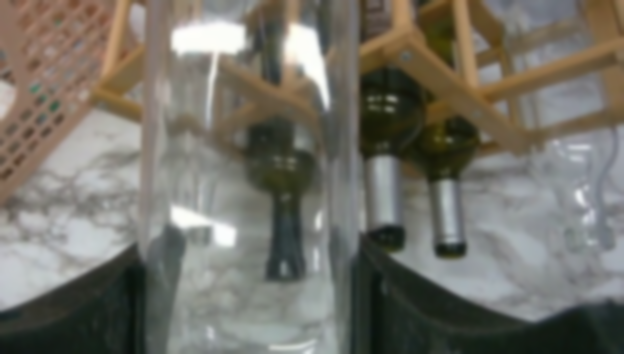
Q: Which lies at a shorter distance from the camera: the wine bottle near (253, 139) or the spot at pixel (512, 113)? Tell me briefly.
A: The wine bottle near (253, 139), by the look of it.
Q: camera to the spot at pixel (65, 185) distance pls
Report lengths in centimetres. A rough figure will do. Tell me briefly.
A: I'd say 47 cm.
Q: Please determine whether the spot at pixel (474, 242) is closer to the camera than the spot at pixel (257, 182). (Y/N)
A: N
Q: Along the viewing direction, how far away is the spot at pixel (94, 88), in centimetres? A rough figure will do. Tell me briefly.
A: Estimated at 33 cm.
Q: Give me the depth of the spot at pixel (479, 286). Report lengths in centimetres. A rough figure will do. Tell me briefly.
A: It's 46 cm away.
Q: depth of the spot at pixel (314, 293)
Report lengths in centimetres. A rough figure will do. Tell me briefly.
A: Somewhere near 11 cm.
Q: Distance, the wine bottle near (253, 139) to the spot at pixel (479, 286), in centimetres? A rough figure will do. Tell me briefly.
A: It comes to 42 cm.
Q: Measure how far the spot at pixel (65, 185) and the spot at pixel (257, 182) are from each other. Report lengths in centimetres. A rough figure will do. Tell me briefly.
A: About 45 cm apart.
